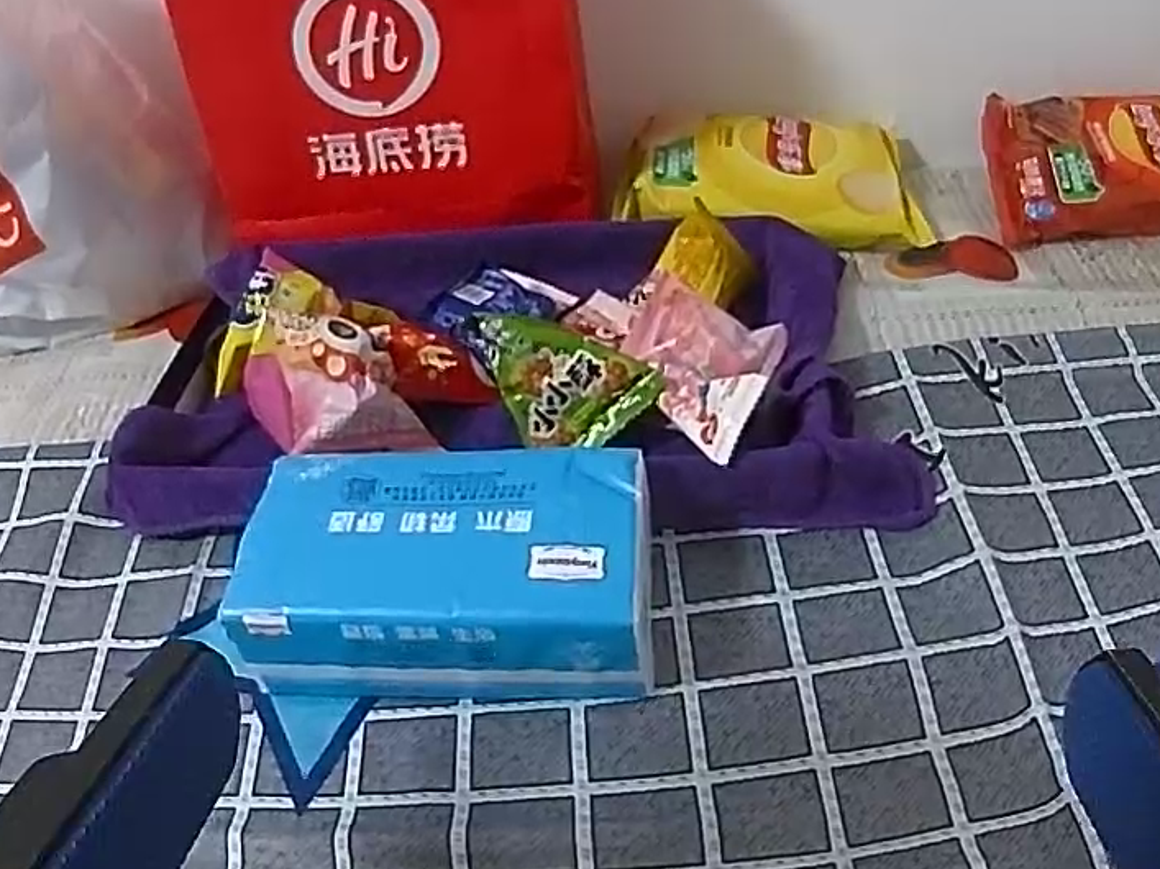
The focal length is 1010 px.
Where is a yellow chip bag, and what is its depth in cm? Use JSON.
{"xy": [775, 171], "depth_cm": 59.8}
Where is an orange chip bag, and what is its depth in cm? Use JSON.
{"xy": [1119, 163], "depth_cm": 59.5}
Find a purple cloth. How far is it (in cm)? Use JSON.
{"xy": [176, 474], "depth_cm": 42.1}
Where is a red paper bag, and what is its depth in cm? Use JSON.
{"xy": [373, 23], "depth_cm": 50.8}
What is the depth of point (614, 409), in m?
0.447
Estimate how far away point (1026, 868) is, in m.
0.287
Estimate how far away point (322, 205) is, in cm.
57.9
